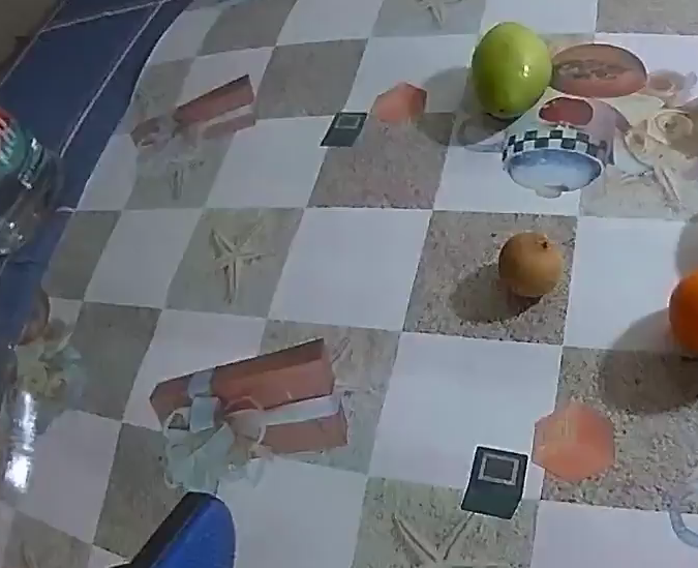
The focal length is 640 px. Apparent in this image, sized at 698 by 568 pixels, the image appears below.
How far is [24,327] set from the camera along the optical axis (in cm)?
36.2

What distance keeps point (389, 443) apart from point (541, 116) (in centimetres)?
17.3

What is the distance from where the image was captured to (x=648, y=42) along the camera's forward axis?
29.4cm

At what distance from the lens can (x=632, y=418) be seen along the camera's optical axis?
8.30 inches

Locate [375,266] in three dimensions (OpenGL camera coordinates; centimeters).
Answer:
(1.2, 0.8, -28.5)

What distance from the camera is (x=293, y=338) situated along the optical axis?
282 millimetres

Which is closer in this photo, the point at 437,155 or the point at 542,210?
the point at 542,210

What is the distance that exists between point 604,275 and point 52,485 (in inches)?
11.33

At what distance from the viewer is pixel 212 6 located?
1.495 feet

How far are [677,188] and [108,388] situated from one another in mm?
292

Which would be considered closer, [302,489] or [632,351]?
[632,351]

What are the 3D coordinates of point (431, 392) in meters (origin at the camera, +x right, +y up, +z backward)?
(0.032, -0.043, -0.245)

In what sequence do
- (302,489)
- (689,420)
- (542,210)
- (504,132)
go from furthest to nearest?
(504,132), (542,210), (302,489), (689,420)

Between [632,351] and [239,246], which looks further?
[239,246]

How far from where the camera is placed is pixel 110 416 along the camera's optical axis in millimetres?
301

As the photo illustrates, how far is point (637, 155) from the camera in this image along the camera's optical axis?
265 millimetres

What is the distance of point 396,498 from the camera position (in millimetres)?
229

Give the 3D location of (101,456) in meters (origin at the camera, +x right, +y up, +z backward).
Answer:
(-0.126, -0.082, -0.292)

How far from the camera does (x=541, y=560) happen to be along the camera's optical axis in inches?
7.79

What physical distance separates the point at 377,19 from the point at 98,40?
297mm

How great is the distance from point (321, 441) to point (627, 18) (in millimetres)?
273

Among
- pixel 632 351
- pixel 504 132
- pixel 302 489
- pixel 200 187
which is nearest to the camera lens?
pixel 632 351

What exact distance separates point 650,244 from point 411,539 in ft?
0.503
